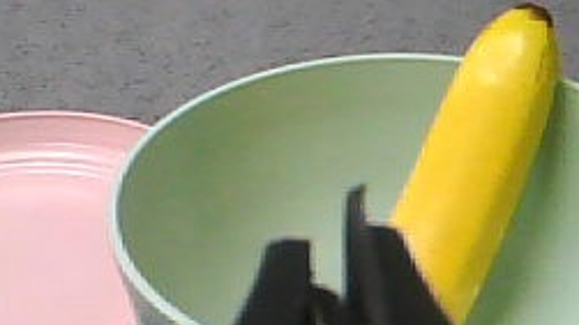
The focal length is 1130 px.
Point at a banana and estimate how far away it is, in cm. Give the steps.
Pixel: (464, 187)
Edge pixels: (427, 134), (526, 177)
Span in pixels = √((526 - 427)² + (177 - 134)²) = 108 px
Actual span ≈ 3.9 cm
Depth = focal length × actual span / span in pixels = 1130 × 3.9 / 108 = 40.8 cm
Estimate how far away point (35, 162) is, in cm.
56.0
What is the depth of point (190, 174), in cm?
42.3
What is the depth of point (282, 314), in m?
0.094
